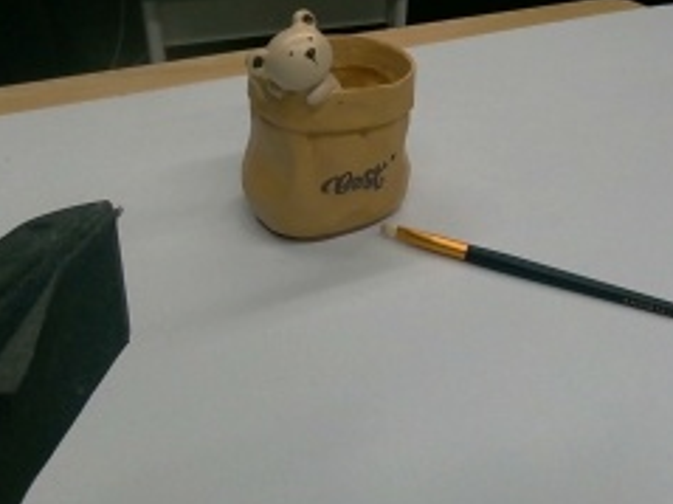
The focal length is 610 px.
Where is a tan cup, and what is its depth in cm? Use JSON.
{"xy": [325, 159], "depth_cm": 27.0}
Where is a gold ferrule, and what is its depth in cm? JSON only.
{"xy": [440, 243], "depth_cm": 29.0}
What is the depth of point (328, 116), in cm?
26.0
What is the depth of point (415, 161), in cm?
36.1
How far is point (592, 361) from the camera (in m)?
0.241
